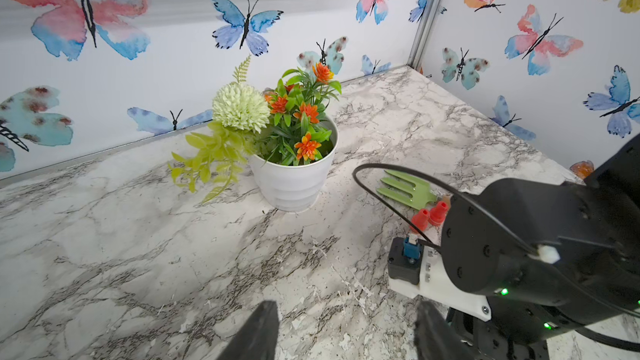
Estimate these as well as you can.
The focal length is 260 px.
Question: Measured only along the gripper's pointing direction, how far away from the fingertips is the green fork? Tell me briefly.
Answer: About 329 millimetres along the axis.

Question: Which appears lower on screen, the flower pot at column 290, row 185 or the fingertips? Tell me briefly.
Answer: The fingertips are lower in the photo.

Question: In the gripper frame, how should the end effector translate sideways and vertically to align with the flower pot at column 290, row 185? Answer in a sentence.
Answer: Move 69 millimetres left and 87 millimetres down.

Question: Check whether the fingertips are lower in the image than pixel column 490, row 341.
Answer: No.

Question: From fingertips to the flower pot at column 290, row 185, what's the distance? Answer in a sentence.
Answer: The gap is 253 millimetres.

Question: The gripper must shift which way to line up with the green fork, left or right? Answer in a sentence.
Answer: That's right.

